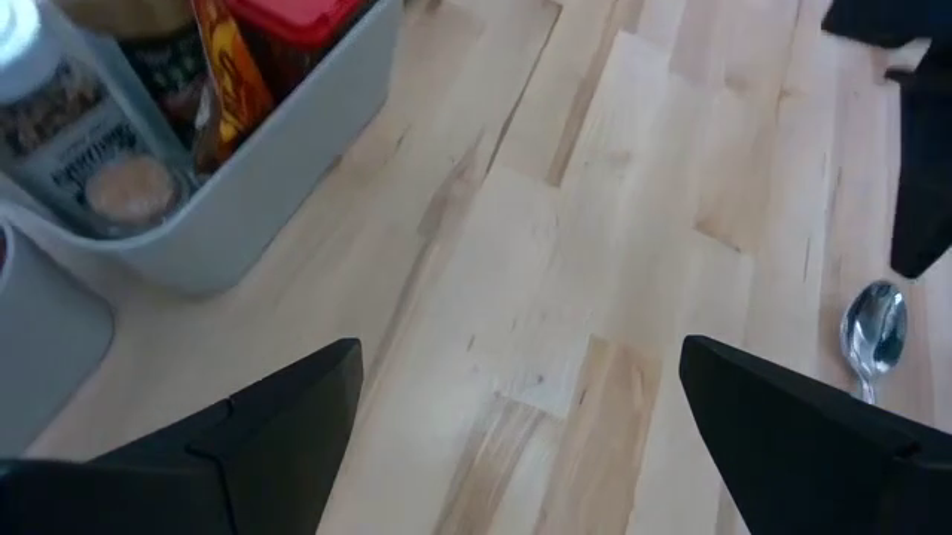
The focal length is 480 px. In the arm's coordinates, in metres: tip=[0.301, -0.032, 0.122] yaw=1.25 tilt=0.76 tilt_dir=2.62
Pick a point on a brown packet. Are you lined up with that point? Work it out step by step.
Brown packet: at (243, 106)
Going straight down, the gripper lands at: (451, 416)
Offset right in the picture ≈ -0.096 m
Offset up in the picture ≈ 0.111 m
Picture right, in the arm's axes = (cos(yaw), sin(yaw)) = (cos(1.25), sin(1.25)) = (0.315, 0.949)
Picture up, in the arm's axes = (-sin(yaw), cos(yaw)) = (-0.949, 0.315)
Move = offset right × picture right + offset up × picture up = -0.096 × (0.315, 0.949) + 0.111 × (-0.949, 0.315) = (-0.136, -0.056) m
New position = tip + move = (0.301, -0.032) + (-0.136, -0.056) = (0.165, -0.088) m
Distance to move = √((-0.136)² + (-0.056)²) = 0.147 m
Lined up (within 0.02 m)? 0.147 ≥ 0.02, so no
